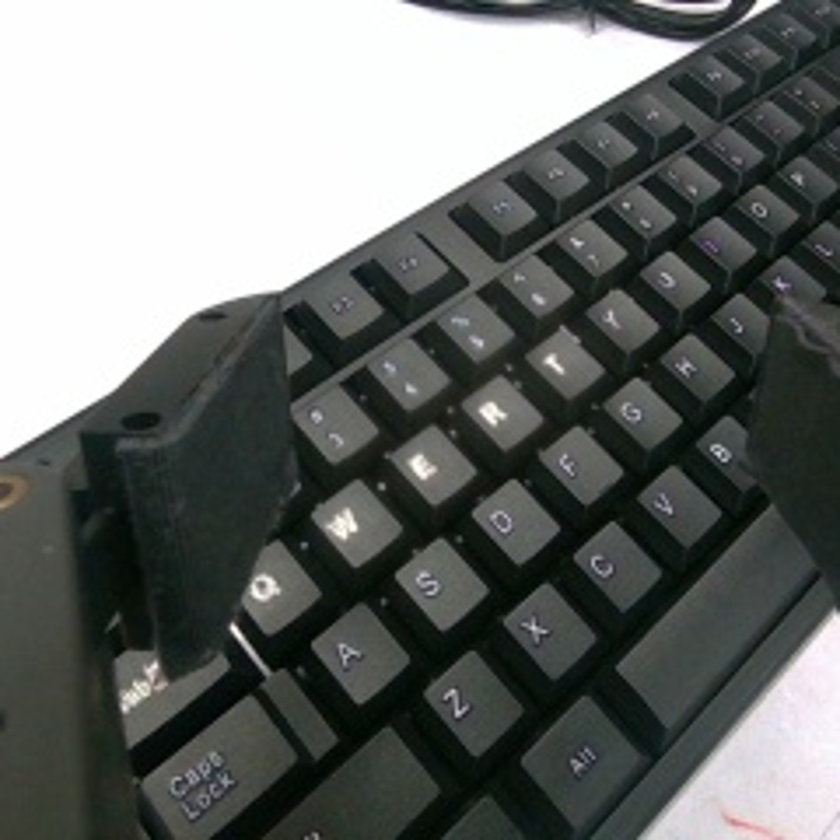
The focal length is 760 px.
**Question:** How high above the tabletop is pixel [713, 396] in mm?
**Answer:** It's 20 millimeters up.

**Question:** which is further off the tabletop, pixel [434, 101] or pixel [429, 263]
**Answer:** It's pixel [429, 263].

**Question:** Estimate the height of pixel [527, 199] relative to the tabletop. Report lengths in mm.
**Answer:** It's 18 millimeters up.

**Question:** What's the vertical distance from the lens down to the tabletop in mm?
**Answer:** The camera is at 155 millimeters.

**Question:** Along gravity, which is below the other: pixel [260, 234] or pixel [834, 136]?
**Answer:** Pixel [260, 234] is lower.

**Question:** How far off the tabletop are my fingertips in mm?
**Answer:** I'd estimate 64 millimeters.

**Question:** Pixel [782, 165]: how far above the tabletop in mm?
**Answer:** Its height is 18 millimeters.

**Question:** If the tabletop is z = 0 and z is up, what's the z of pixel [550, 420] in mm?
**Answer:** It's 16 millimeters up.

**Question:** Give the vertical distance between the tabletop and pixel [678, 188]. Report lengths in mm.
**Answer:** Its height is 22 millimeters.

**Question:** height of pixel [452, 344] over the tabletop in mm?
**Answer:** Its height is 21 millimeters.

